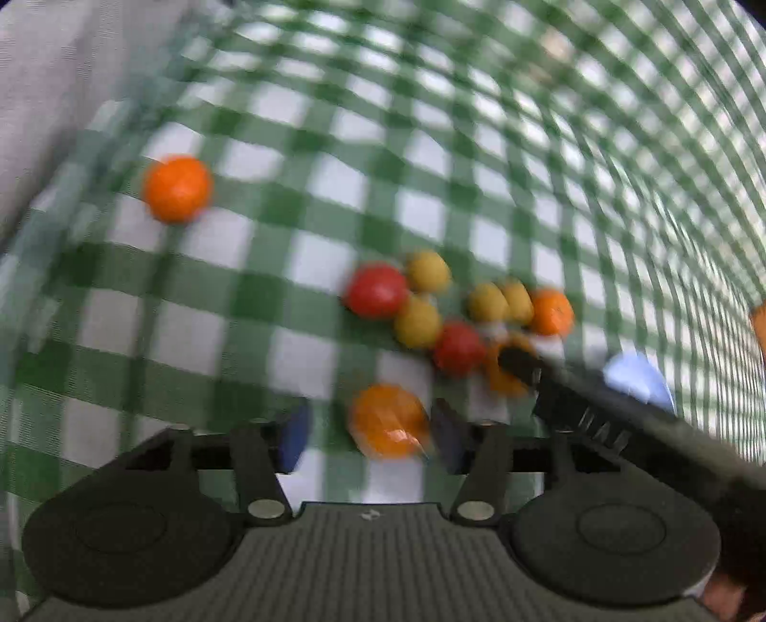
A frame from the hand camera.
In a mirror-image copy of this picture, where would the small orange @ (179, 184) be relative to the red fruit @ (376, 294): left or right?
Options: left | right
right

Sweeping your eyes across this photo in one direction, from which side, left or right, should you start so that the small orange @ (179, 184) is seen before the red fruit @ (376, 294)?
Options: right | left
left

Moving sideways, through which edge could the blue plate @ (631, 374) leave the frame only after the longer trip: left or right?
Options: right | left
left

